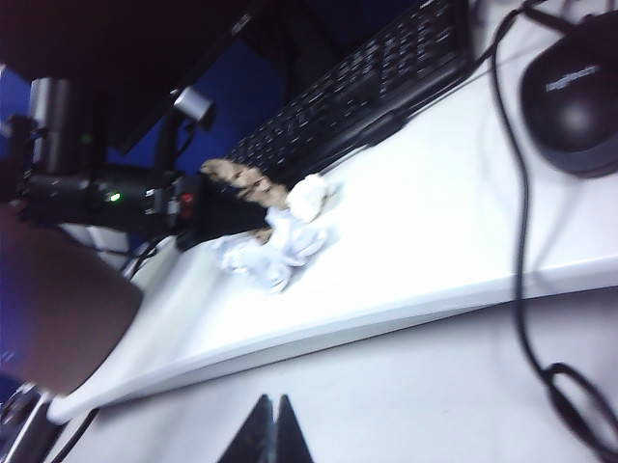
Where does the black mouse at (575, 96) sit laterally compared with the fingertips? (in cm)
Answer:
Approximately 11.5 cm right.
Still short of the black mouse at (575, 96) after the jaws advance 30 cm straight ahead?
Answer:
no
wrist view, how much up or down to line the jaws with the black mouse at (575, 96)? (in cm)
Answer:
Just 3.3 cm up.
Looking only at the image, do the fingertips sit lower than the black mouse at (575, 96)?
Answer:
Yes.
